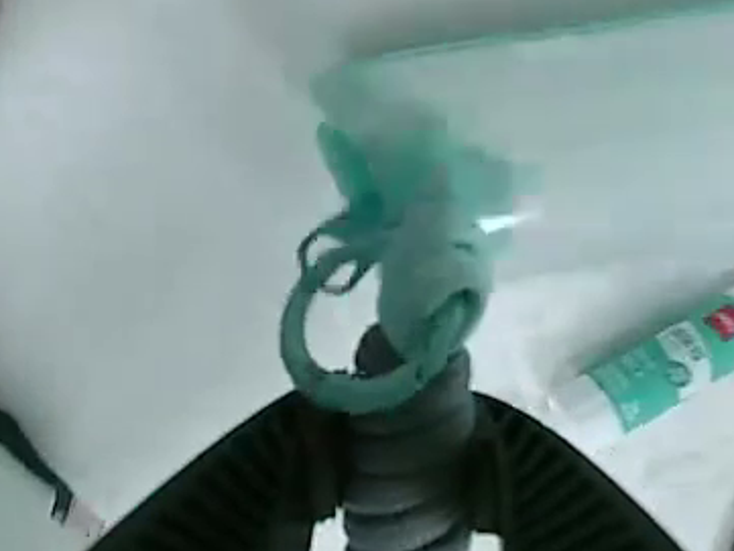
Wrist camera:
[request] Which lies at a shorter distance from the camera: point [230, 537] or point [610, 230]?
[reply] point [230, 537]
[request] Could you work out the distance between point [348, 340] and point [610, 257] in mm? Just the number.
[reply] 77
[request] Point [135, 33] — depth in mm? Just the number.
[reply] 219
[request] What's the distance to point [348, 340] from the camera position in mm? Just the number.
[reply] 244
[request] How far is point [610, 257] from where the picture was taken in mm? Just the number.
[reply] 252
